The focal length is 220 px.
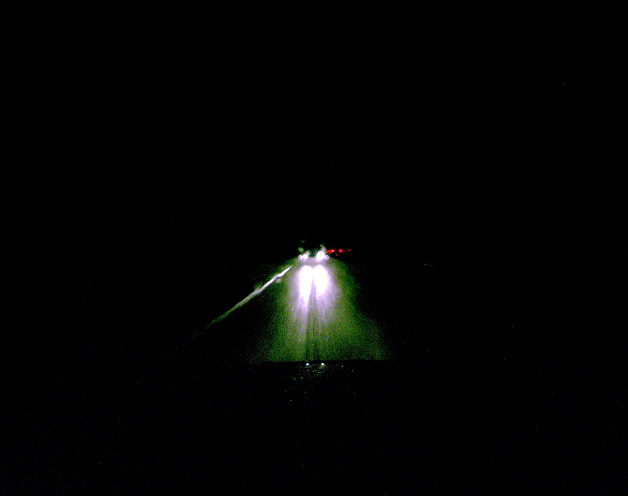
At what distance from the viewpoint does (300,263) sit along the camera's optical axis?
2454cm

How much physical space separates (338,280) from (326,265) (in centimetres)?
1016

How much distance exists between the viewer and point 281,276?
13.5 m

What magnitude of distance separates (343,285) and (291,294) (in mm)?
2665

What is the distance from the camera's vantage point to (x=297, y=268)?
18.5m

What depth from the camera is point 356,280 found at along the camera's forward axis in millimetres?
10779

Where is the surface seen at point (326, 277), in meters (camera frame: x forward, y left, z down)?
(12.13, -0.64, 1.51)

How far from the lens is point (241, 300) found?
678 cm

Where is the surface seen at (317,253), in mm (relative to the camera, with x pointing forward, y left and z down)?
(23576, -211, 281)

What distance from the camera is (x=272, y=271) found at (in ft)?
48.2

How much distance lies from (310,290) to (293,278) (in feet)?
12.9

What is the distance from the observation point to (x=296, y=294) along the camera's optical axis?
8.08 m

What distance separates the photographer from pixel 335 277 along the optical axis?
12.4 m

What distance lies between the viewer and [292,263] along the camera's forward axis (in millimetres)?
22225

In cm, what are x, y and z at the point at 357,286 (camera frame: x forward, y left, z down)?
(922, -179, 151)
